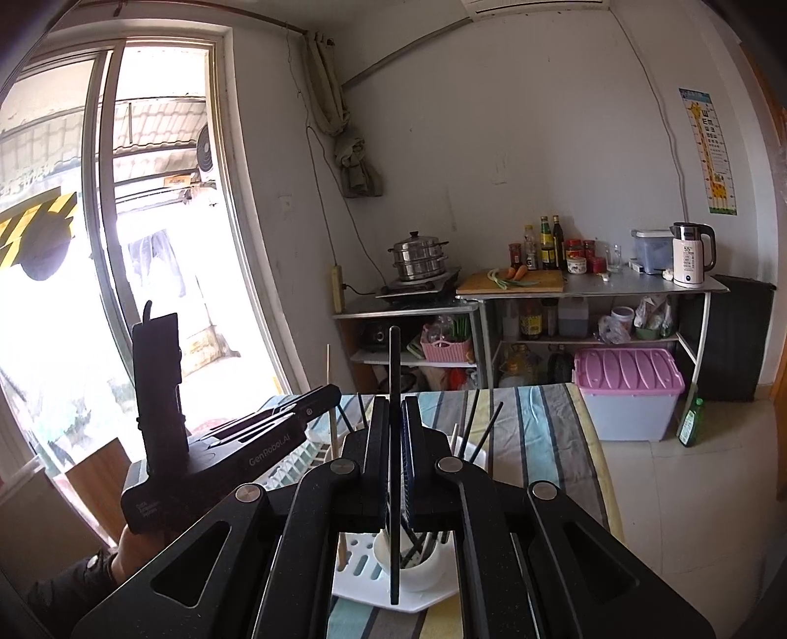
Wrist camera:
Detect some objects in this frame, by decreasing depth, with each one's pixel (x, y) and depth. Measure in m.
clear plastic container: [510, 321]; 1.435 m
pink plastic basket: [441, 351]; 1.329 m
wooden cutting board: [479, 283]; 1.264 m
clear plastic container: [573, 312]; 1.262 m
pink lidded storage box: [628, 393]; 0.918 m
white plastic drain tray: [363, 580]; 0.257 m

